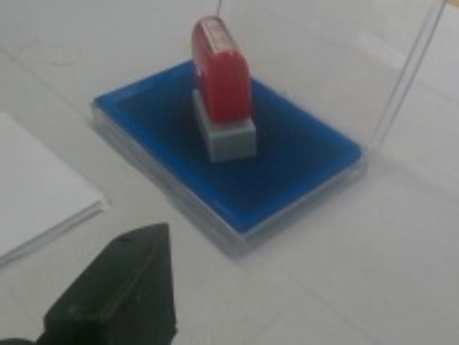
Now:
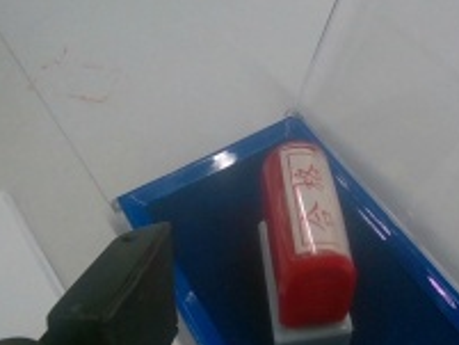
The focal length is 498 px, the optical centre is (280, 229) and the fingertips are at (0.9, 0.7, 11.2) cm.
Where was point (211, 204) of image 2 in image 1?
[161, 99]
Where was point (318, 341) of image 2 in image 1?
[235, 139]
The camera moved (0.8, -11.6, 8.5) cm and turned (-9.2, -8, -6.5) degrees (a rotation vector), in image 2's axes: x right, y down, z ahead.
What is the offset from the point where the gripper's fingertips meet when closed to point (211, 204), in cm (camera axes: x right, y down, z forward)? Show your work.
Match in image 1: (161, 99)
Lens distortion: small
Corrected for the turn = (161, 99) rotated by (9.2, 8, 6.5) degrees = (248, 4)
Shift in y = 4 − 204 = -200 px
Pixels from centre = 4 − 229 = -225 px
Depth = (focal length × move down − pixels from centre × move ahead) / shift = (498 × (-11.6) − (-225) × 8.5) / (-200) = (-5776.8 − (-1912.5)) / (-200) = -3864.3 / (-200) = 19.3 cm
Right of the camera = (x − centre x) × depth / focal length = (211 − 280) × 19.3 / 498 = -2.7 cm
Down from the camera = (y − centre y) × depth / focal length = (204 − 229) × 19.3 / 498 = -1.0 cm
From the fingertips = (right, down, depth) − fingertips = (-2.7, -1.0, 19.3) − (0.9, 0.7, 11.2) = (-3.6, -1.7, 8.1) cm
Between the fingers? no
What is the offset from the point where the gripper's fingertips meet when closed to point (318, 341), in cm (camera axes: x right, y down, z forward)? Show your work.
Match in image 1: (235, 139)
Lens distortion: small
Corrected for the turn = (235, 139) rotated by (9.2, 8, 6.5) degrees = (320, 53)
Shift in y = 53 − 341 = -288 px
Pixels from centre = 53 − 229 = -176 px
Depth = (focal length × move down − pixels from centre × move ahead) / shift = (498 × (-11.6) − (-176) × 8.5) / (-288) = (-5776.8 − (-1496)) / (-288) = -4280.8 / (-288) = 14.9 cm
Right of the camera = (x − centre x) × depth / focal length = (318 − 280) × 14.9 / 498 = 1.1 cm
Down from the camera = (y − centre y) × depth / focal length = (341 − 229) × 14.9 / 498 = 3.4 cm
From the fingertips = (right, down, depth) − fingertips = (1.1, 3.4, 14.9) − (0.9, 0.7, 11.2) = (0.2, 2.7, 3.7) cm
Between the fingers? no
